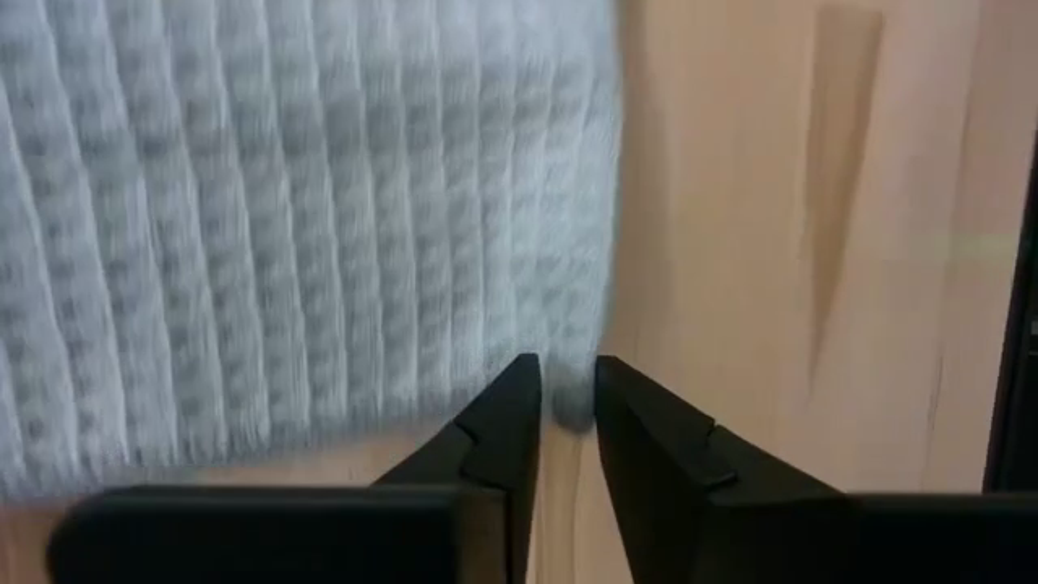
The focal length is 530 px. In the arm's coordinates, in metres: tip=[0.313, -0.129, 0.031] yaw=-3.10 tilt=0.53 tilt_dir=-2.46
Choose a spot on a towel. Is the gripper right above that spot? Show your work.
Towel: at (308, 172)
Going straight down, the gripper lands at: (551, 381)
Gap right in the picture ~ -0.049 m
Gap up in the picture ~ 0.043 m
Picture right, in the arm's axes = (cos(yaw), sin(yaw)) = (cos(-3.10), sin(-3.10)) = (-0.999, -0.042)
Picture up, in the arm's axes = (-sin(yaw), cos(yaw)) = (0.042, -0.999)
Move = gap right * picture right + gap up * picture up = -0.049 * (-0.999, -0.042) + 0.043 * (0.042, -0.999) = (0.051, -0.041) m
Target = tip + move = (0.313, -0.129) + (0.051, -0.041) = (0.364, -0.170) m
Length of the move = sqrt(0.051**2 + (-0.041)**2) = 0.065 m
Lined up (within 0.02 m)? 0.065 >= 0.02, so no
